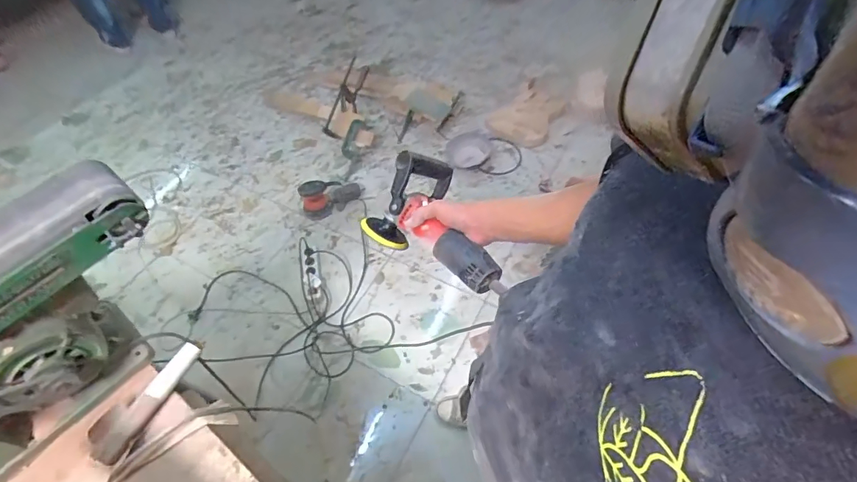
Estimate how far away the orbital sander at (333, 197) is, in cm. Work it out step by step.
Opposite edges: (301, 203), (361, 187)
Physical size ≈ 24.0 cm
Size in the image = √((361 - 301)² + (203 - 187)²) = 62 px
Focal length ≈ 430 px
Depth = focal length · physical size / size in the image = 430 · 24.0 / 62 = 166.5 cm
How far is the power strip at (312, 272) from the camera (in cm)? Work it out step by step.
Opposite edges: (305, 244), (318, 298)
Physical size ≈ 20.2 cm
Size in the image = √((318 - 305)² + (298 - 244)²) = 56 px
Depth = focal length · physical size / size in the image = 430 · 20.2 / 56 = 155.1 cm
